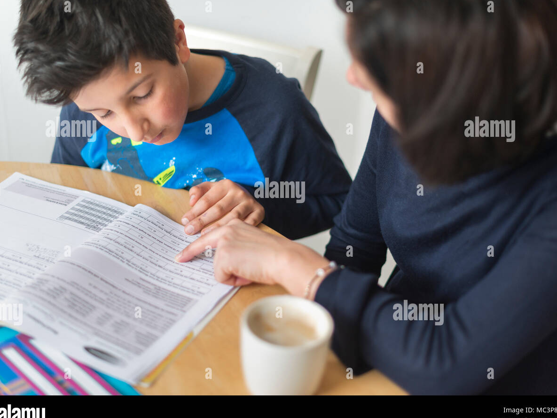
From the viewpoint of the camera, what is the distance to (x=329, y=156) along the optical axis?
115 cm

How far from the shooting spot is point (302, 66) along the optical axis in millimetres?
1250

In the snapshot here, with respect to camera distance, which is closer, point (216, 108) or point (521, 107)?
point (521, 107)

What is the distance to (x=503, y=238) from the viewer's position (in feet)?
2.12

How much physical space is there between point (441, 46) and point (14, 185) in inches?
31.5

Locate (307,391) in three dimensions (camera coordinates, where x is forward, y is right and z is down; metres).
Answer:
(0.53, 0.03, 0.19)

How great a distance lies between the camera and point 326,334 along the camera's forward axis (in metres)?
0.50

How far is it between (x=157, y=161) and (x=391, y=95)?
2.41ft

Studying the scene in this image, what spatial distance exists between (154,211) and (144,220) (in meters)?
0.04

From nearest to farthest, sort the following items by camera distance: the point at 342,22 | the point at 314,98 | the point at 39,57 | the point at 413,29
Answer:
the point at 413,29
the point at 342,22
the point at 39,57
the point at 314,98

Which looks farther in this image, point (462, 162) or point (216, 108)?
point (216, 108)

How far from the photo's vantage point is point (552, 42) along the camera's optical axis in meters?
0.48

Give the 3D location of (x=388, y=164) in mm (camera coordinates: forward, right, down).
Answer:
(833, 178, -72)

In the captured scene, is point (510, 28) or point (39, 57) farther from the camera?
point (39, 57)

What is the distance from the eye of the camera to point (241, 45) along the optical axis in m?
1.31

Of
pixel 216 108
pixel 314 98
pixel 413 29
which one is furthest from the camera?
pixel 314 98

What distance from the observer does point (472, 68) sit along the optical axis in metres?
0.46

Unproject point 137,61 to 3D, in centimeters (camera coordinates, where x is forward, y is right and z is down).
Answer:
(86, -24, -25)

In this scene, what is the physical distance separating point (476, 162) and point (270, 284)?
0.31 meters

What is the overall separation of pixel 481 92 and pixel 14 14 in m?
1.79

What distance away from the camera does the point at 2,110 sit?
195cm

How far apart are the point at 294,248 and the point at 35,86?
538mm

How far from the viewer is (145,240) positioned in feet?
2.57
